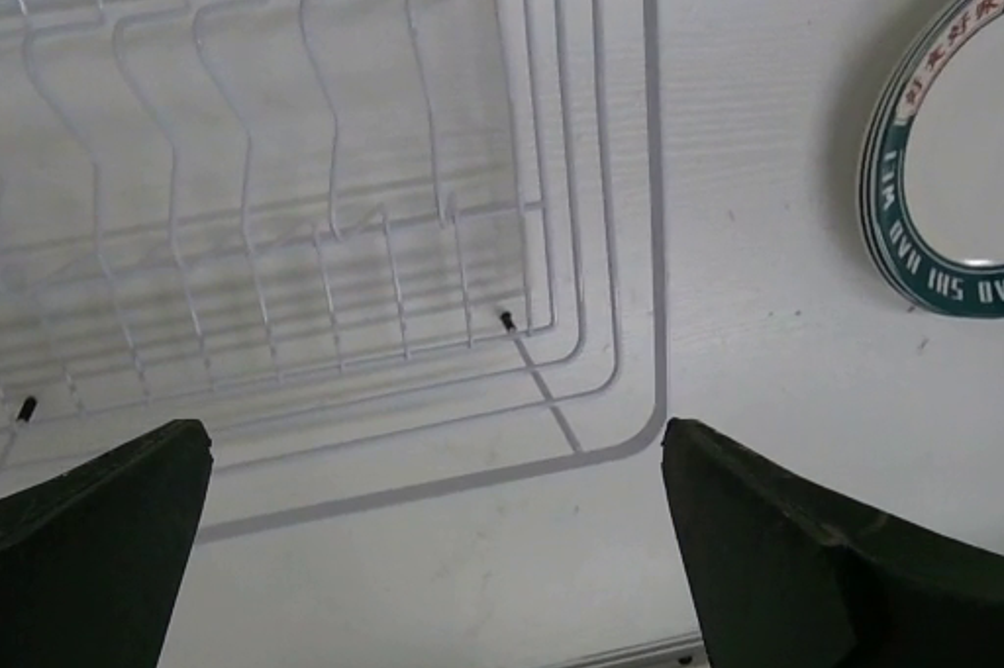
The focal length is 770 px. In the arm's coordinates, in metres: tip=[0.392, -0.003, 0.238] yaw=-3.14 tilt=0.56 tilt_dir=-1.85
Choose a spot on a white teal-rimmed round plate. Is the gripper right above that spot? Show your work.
White teal-rimmed round plate: at (971, 165)
Going straight down, the gripper lands at: (365, 221)
Error right in the image ≈ 0.302 m
Error up in the image ≈ 0.021 m
Image right, in the arm's axes = (cos(yaw), sin(yaw)) = (cos(-3.14), sin(-3.14)) = (-1.000, -0.002)
Image up, in the arm's axes = (-sin(yaw), cos(yaw)) = (0.002, -1.000)
Move = error right * image right + error up * image up = 0.302 * (-1.000, -0.002) + 0.021 * (0.002, -1.000) = (-0.302, -0.022) m
Goal = tip + move = (0.392, -0.003) + (-0.302, -0.022) = (0.090, -0.025) m
Distance to move = sqrt((-0.302)^2 + (-0.022)^2) = 0.303 m
Lined up (within 0.02 m)? 0.303 >= 0.02, so no
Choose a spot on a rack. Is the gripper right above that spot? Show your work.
Rack: at (230, 149)
Going straight down, the gripper lands at: (365, 221)
Error right in the image ≈ -0.058 m
Error up in the image ≈ 0.034 m
Image right, in the arm's axes = (cos(yaw), sin(yaw)) = (cos(-3.14), sin(-3.14)) = (-1.000, -0.002)
Image up, in the arm's axes = (-sin(yaw), cos(yaw)) = (0.002, -1.000)
Move = error right * image right + error up * image up = -0.058 * (-1.000, -0.002) + 0.034 * (0.002, -1.000) = (0.058, -0.034) m
Goal = tip + move = (0.392, -0.003) + (0.058, -0.034) = (0.450, -0.037) m
Distance to move = sqrt(0.058^2 + (-0.034)^2) = 0.067 m
Lined up (within 0.02 m)? 0.067 >= 0.02, so no
